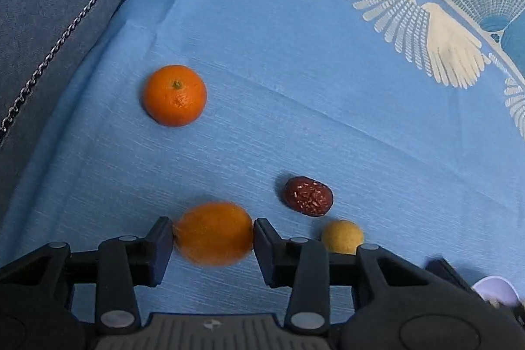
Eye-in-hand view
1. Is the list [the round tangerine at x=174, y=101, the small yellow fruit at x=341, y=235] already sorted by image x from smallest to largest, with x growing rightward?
yes
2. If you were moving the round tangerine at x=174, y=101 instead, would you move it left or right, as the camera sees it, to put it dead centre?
right
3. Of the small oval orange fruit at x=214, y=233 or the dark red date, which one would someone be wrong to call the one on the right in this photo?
the small oval orange fruit
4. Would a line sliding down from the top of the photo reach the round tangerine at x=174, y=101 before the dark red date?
yes
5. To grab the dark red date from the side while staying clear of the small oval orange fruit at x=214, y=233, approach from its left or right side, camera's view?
right
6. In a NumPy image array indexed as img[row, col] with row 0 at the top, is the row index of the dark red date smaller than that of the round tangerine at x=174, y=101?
no
